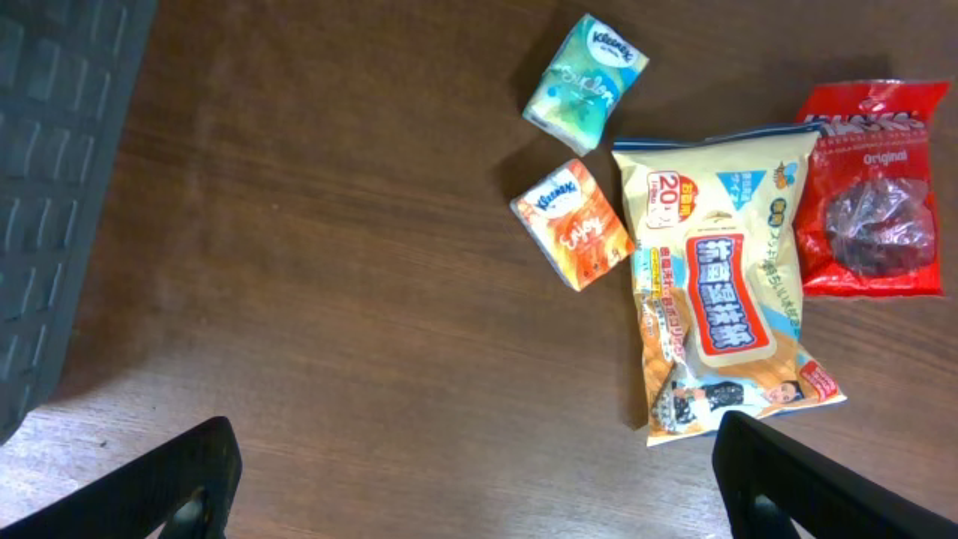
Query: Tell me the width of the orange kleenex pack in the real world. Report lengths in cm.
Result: 5.3 centimetres
